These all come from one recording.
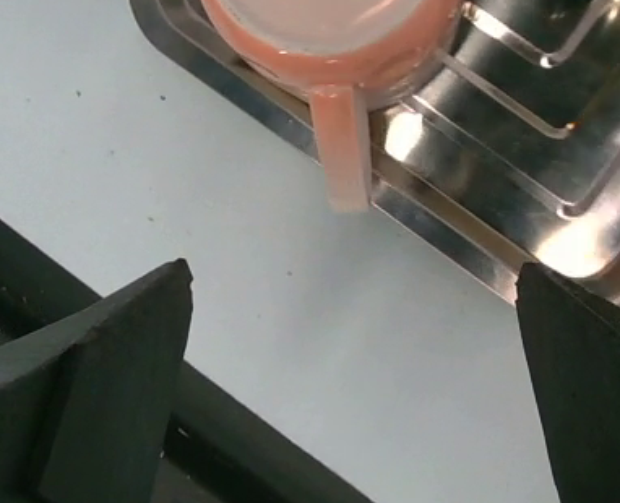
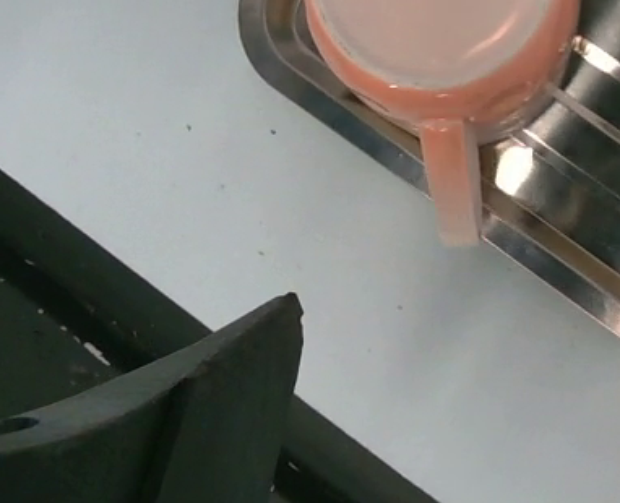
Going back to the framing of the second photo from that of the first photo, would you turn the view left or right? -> left
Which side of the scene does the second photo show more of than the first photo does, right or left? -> left
